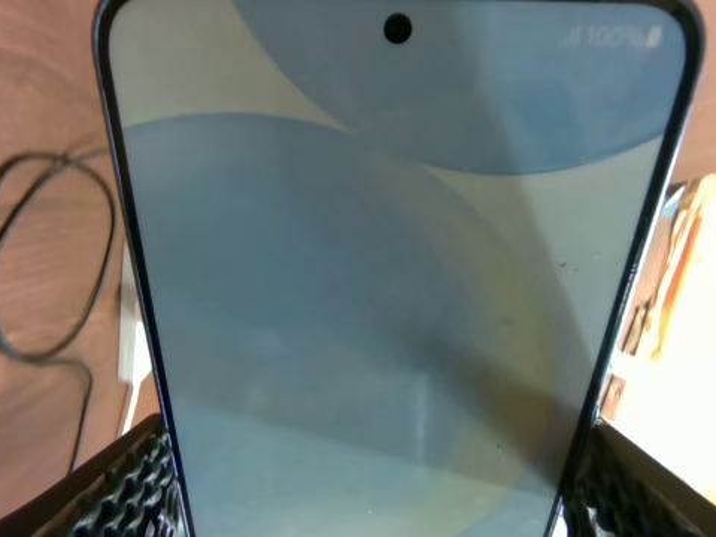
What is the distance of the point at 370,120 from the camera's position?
6.3 cm

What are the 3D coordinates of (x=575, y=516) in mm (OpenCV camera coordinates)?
(39, 45, 87)

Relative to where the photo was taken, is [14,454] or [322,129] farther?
[14,454]

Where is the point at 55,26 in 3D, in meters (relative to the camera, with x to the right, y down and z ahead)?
(-0.225, -0.180, 0.355)

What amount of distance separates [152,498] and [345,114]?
0.07 m

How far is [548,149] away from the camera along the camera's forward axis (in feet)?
0.21

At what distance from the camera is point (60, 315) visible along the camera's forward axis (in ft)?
1.50

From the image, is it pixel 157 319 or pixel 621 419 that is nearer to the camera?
pixel 157 319

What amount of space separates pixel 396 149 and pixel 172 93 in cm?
3.0

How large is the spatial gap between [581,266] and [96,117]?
472 mm

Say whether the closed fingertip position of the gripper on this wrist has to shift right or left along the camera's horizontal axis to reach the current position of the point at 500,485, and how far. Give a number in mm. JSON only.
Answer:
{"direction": "right", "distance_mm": 28}

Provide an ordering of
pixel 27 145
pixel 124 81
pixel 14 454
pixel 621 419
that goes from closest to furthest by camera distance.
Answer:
pixel 124 81
pixel 27 145
pixel 14 454
pixel 621 419

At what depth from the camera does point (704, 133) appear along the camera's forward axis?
58.5 cm

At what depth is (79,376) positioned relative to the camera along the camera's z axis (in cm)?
52.2

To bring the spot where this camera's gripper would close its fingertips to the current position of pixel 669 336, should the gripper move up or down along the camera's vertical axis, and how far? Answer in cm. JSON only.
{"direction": "down", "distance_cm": 10.3}

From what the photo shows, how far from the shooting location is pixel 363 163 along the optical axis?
0.07 m

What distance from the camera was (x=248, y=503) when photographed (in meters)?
0.09

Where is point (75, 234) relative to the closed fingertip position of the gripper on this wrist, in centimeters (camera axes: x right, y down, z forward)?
(-26.3, -6.5, 35.4)

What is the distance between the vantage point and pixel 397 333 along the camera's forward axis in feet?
0.25

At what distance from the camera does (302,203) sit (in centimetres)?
6.8

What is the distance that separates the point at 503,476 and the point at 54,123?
427 millimetres

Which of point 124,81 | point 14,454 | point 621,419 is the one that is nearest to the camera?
point 124,81

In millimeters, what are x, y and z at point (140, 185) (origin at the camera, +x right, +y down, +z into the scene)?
(-31, -12, 68)

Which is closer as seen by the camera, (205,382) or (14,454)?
(205,382)

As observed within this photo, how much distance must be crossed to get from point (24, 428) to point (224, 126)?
515mm

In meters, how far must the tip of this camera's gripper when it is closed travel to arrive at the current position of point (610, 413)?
1.08

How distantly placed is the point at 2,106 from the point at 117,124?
35.1cm
